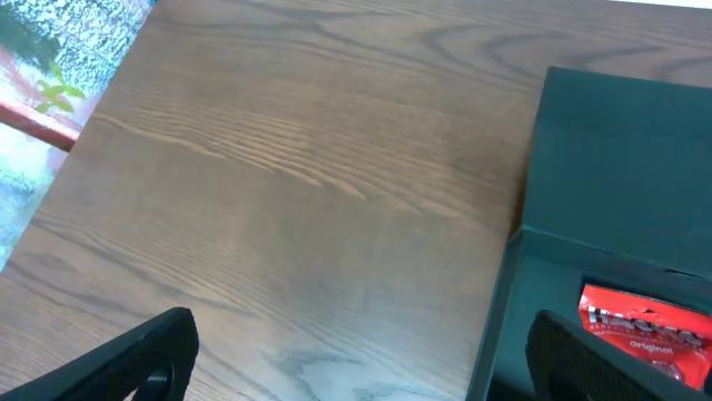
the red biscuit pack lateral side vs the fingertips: Right.
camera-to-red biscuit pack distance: 13.0 inches.
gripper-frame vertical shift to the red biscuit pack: Down: 7.2 inches.
